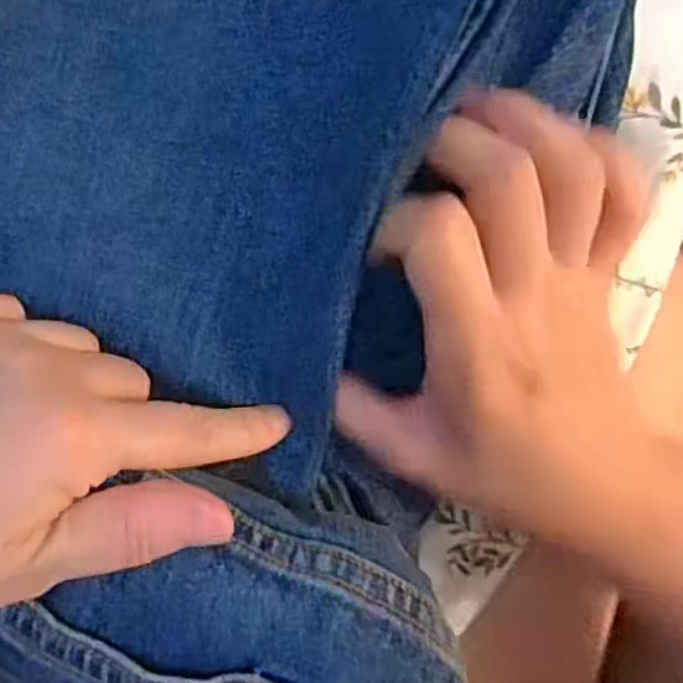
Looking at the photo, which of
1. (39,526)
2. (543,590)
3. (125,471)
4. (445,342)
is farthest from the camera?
(543,590)

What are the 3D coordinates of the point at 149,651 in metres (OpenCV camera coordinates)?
(-0.052, 0.079, 0.197)

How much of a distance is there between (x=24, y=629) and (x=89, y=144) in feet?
0.485

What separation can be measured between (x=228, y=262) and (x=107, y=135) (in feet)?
0.195

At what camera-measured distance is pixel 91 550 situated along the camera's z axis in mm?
187

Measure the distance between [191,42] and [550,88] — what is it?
0.115 meters

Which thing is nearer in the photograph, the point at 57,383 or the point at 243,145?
the point at 57,383

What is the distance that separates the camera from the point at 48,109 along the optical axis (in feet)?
0.755

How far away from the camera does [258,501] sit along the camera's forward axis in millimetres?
223

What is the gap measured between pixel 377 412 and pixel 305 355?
30mm

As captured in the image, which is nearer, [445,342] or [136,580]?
[136,580]

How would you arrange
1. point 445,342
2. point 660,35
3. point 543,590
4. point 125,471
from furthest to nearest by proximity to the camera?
point 543,590 → point 660,35 → point 445,342 → point 125,471

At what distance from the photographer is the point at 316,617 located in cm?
20.2

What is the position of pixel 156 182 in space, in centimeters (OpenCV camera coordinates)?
(-6.3, -5.4, 23.8)

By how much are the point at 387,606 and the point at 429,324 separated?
77 mm

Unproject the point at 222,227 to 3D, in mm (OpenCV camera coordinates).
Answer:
(-41, -38, 239)

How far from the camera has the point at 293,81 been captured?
23.4 centimetres

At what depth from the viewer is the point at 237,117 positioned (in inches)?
9.33

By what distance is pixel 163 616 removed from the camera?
198 millimetres

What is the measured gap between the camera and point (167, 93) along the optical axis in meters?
0.235

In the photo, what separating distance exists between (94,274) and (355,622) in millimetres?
129

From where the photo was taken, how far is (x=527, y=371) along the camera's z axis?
23.1cm

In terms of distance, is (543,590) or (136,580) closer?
(136,580)
